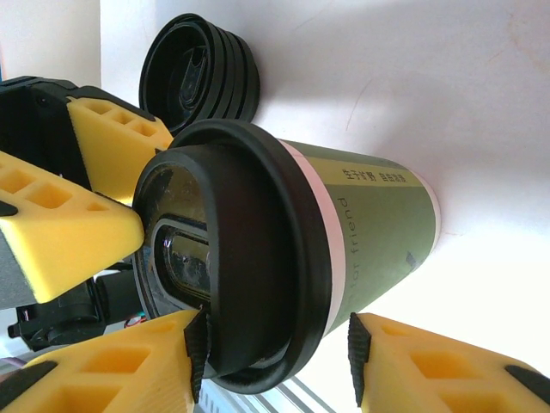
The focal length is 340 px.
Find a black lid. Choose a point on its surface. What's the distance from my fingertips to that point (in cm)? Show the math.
Where the fingertips would meet: at (278, 327), depth ~ 9.4 cm
Black lid: at (228, 188), depth ~ 8.5 cm
Ahead = object depth - fingertip depth = 8.5 - 9.4 = -0.9 cm
Right of the fingertips ~ -1.3 cm
Down from the fingertips ~ -3.8 cm
Total distance = sqrt(ahead**2 + right**2 + down**2) = sqrt((-0.9)**2 + (-1.3)**2 + (-3.8)**2) = 4.1 cm
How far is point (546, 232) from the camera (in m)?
0.135
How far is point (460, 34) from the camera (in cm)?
15.2
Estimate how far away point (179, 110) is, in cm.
26.4
